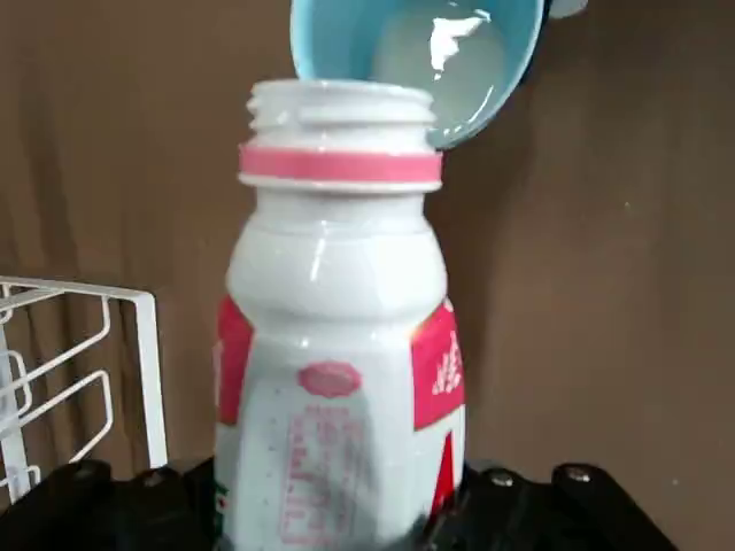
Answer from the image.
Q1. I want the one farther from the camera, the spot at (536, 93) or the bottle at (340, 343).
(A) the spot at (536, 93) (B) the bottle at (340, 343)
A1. A

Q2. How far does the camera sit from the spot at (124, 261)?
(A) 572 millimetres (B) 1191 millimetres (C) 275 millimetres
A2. C

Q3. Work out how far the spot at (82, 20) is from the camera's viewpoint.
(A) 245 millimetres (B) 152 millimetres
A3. A

